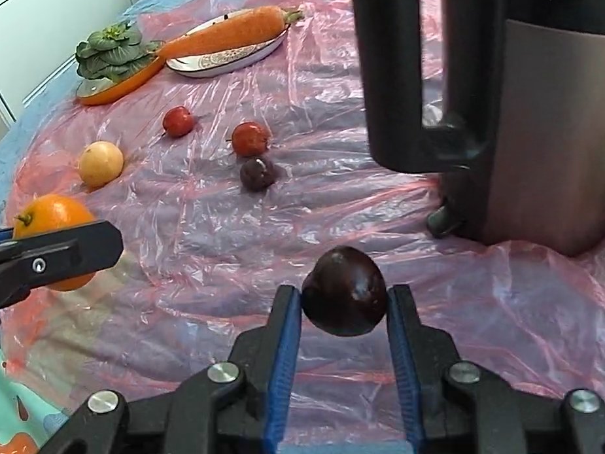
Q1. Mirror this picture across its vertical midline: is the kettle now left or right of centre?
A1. left

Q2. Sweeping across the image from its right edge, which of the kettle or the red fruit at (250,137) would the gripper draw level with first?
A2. the kettle

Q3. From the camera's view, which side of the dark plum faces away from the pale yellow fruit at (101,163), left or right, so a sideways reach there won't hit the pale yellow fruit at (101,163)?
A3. right

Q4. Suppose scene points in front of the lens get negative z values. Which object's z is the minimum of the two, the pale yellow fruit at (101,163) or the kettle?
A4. the pale yellow fruit

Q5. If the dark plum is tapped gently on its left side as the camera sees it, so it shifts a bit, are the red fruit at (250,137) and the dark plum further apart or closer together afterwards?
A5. further apart

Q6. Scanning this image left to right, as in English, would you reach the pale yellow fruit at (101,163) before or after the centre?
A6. before

